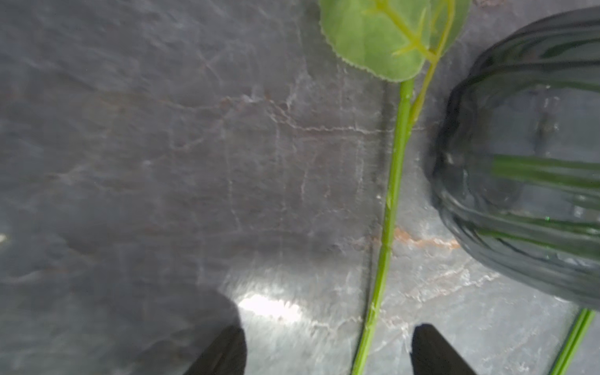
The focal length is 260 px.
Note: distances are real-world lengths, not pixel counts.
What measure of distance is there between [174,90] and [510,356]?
0.277 metres

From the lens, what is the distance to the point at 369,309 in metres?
0.119

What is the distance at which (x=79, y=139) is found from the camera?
72 mm

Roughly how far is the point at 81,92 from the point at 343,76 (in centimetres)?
7.4

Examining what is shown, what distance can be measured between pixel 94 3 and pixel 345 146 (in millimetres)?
78

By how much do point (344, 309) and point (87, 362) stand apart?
0.089 m

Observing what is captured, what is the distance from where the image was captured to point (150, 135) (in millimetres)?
77

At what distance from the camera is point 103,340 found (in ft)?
0.277

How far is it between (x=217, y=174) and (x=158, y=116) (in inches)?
0.83

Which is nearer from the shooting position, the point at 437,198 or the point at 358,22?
the point at 358,22

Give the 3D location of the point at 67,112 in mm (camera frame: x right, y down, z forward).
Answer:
(-56, -17, 70)

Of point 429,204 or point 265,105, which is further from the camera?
point 429,204

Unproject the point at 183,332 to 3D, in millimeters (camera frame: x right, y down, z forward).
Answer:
(-38, 45, 93)

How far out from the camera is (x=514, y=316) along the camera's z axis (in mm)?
182

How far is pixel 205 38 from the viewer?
7.6 centimetres

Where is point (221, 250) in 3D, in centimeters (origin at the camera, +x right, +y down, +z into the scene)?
(-2.5, 2.0, 9.1)

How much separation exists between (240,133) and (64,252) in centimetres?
5.4

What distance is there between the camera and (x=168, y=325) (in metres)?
0.091

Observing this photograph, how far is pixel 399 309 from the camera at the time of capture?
13.2 cm

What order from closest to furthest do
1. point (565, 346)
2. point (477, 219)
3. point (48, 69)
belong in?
point (48, 69) < point (477, 219) < point (565, 346)

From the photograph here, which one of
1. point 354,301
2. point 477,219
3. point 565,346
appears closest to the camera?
point 477,219

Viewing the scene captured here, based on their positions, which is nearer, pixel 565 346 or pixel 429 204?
pixel 429 204

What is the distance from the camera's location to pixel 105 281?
81 millimetres
